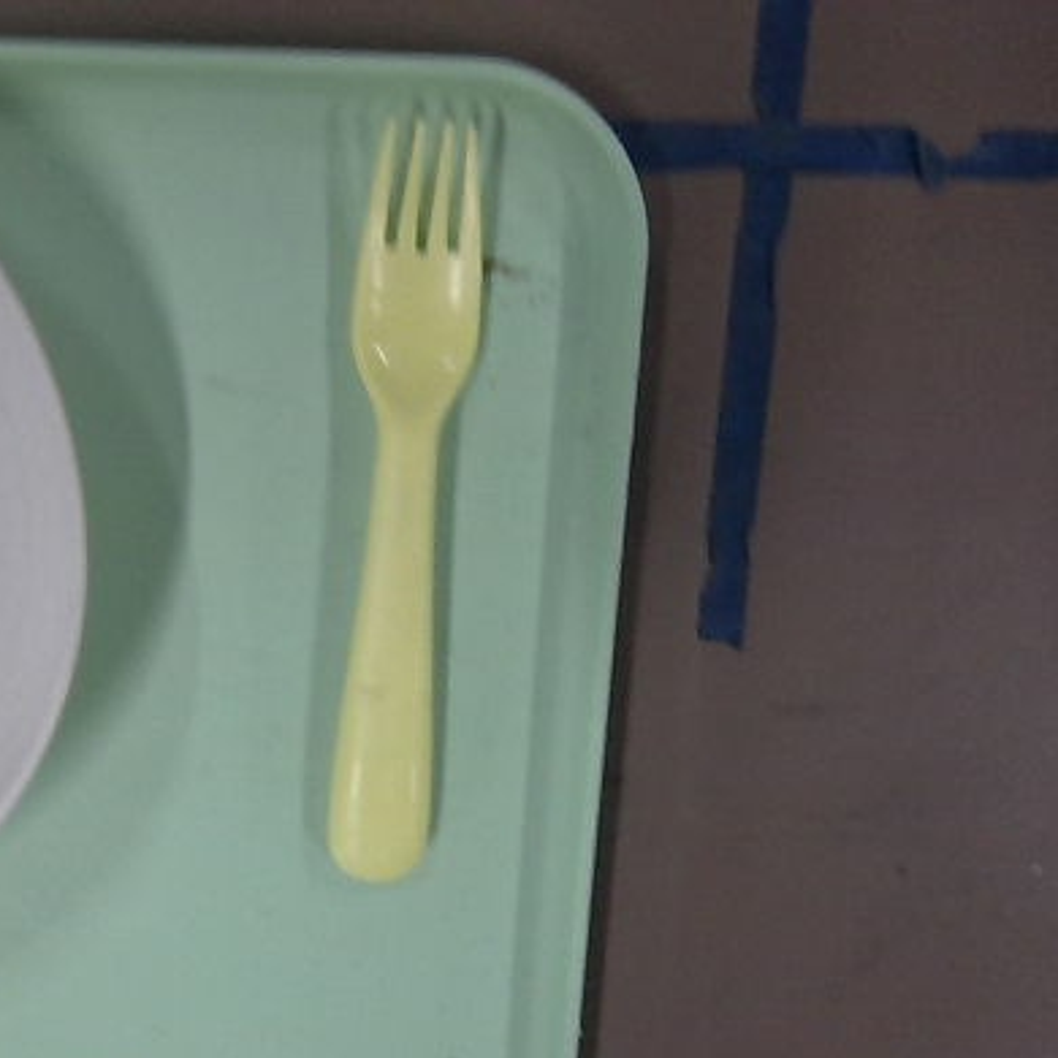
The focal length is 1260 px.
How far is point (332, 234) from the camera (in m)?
0.250
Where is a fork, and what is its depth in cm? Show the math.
Position in the image: (421, 256)
Opposite edges: (365, 880), (430, 167)
Span in the image = √((430 - 365)² + (880 - 167)²) = 716 px
Actual span ≈ 15.1 cm
Depth = focal length · actual span / span in the image = 1260 · 15.1 / 716 = 26.6 cm
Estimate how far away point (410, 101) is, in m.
0.243
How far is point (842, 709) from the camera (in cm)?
27.7
